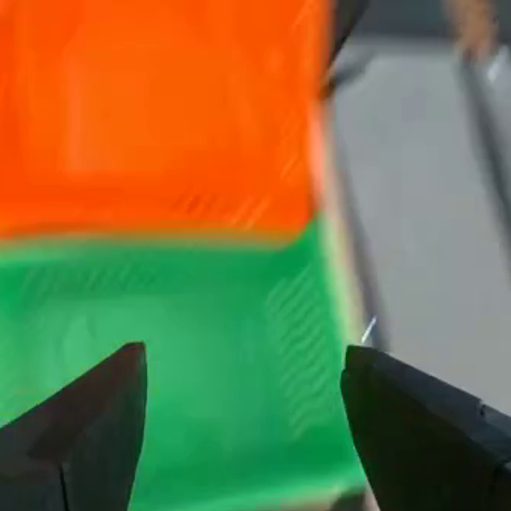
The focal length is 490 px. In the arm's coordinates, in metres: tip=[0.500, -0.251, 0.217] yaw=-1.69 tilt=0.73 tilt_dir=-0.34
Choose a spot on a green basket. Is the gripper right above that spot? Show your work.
Green basket: at (163, 364)
Going straight down, the gripper lands at: (166, 415)
Offset right in the image ~ -0.003 m
Offset up in the image ~ 0.026 m
Image right, in the arm's axes = (cos(yaw), sin(yaw)) = (cos(-1.69), sin(-1.69)) = (-0.119, -0.993)
Image up, in the arm's axes = (-sin(yaw), cos(yaw)) = (0.993, -0.119)
Move = offset right * image right + offset up * image up = -0.003 * (-0.119, -0.993) + 0.026 * (0.993, -0.119) = (0.026, 0.000) m
Goal = tip + move = (0.500, -0.251) + (0.026, 0.000) = (0.526, -0.251) m
Distance to move = sqrt(0.026**2 + 0.000**2) = 0.026 m
Lined up (within 0.02 m)? 0.026 >= 0.02, so no
